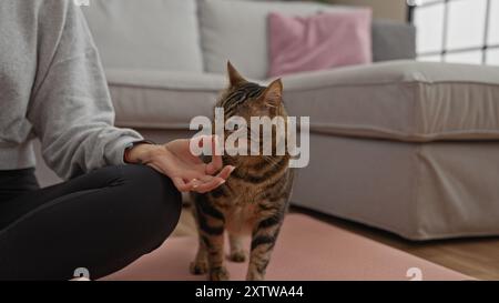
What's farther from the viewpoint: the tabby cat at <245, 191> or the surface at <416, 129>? surface at <416, 129>
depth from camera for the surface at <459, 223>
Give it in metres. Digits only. 1.71
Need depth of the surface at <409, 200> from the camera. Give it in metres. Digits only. 1.67
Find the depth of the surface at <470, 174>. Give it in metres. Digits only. 1.71
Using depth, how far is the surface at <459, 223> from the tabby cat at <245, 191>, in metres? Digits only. 0.62
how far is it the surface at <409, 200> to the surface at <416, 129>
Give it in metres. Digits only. 0.17
